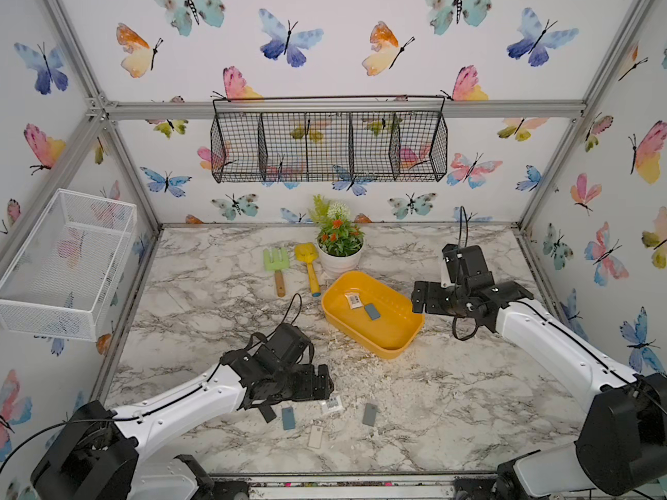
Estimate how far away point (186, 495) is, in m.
0.620
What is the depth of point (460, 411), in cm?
87.1
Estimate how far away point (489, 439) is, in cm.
83.3
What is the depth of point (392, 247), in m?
1.185
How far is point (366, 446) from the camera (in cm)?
82.4
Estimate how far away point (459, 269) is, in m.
0.688
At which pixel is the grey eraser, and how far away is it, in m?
(369, 418), 0.861 m
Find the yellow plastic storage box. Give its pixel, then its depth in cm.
(400, 320), 100.2 cm
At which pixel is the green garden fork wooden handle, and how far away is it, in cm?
(277, 261), 114.6 cm
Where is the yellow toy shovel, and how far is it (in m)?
(307, 252), 1.135 m
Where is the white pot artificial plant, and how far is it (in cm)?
(340, 252), 101.4 cm
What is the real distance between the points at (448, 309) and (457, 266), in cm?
10.9
